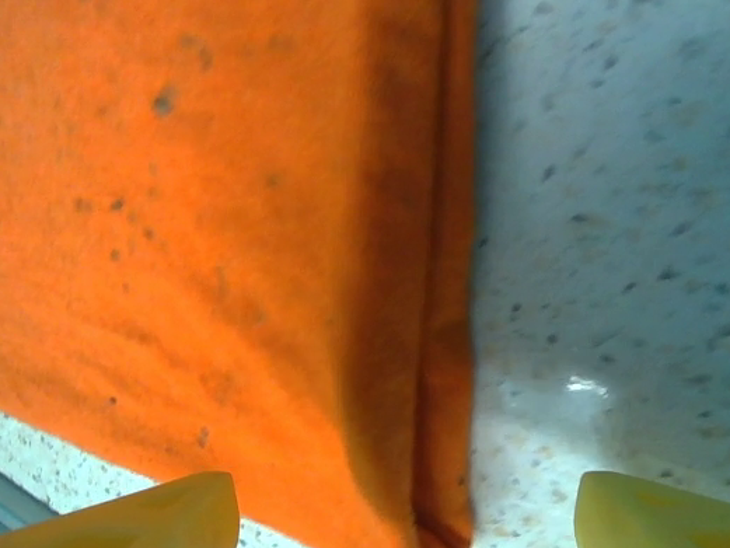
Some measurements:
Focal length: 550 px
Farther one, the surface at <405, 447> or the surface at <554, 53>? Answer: The surface at <405, 447>
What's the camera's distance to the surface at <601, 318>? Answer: 91 mm
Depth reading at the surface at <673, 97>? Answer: 78 mm
